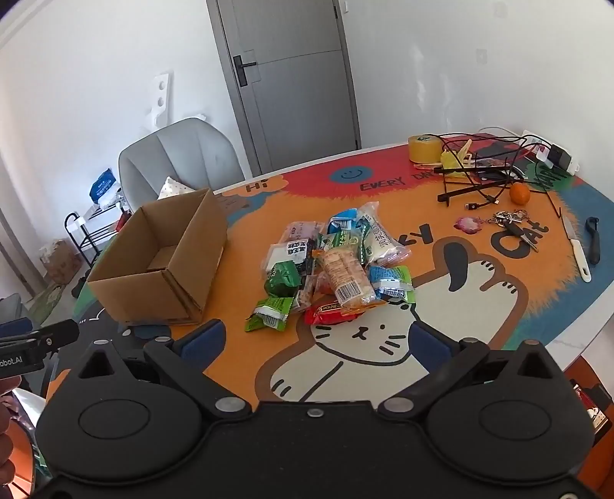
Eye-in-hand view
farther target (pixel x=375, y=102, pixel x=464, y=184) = Pixel x=375, y=102.
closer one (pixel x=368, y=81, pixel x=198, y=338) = Pixel x=198, y=338.
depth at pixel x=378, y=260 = 0.351 m.
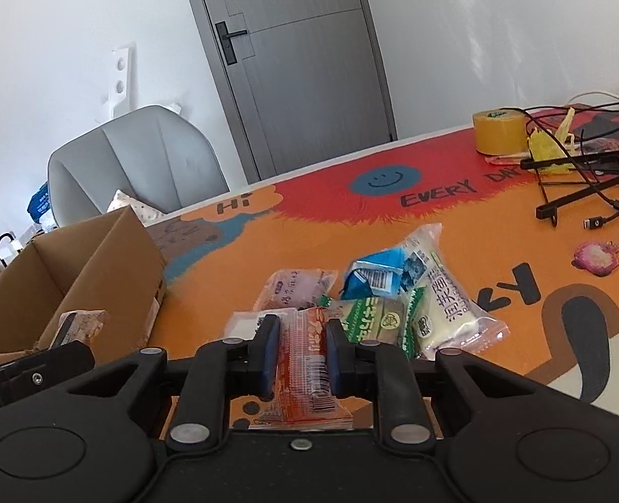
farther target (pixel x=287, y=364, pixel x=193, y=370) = Pixel x=287, y=364.
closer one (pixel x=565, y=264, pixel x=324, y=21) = Pixel x=565, y=264.
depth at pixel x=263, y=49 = 1.658 m.
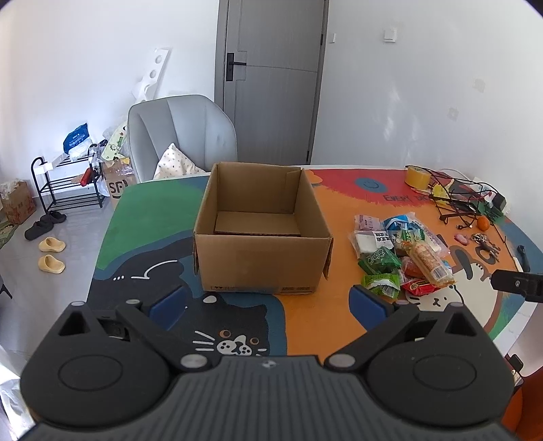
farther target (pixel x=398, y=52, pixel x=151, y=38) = Pixel x=151, y=38.
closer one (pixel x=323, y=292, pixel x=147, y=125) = Pixel x=323, y=292.
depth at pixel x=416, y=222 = 0.436 m.
